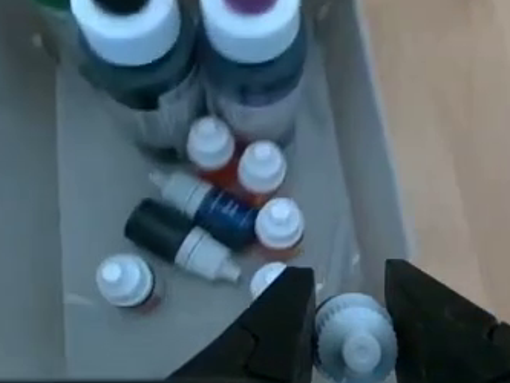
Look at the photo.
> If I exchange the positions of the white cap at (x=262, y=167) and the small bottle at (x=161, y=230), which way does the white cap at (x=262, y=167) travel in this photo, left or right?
left
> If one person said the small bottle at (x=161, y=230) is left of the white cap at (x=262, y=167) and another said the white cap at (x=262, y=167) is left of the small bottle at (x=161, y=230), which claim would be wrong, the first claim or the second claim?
the second claim
